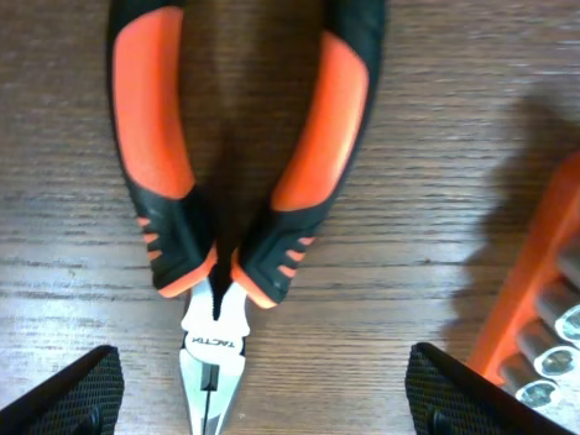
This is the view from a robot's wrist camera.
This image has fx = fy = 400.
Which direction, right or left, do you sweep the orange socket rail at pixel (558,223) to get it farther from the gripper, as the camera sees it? right
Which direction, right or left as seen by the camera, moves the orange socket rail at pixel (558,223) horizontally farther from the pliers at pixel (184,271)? right
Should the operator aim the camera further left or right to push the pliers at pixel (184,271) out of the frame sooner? right
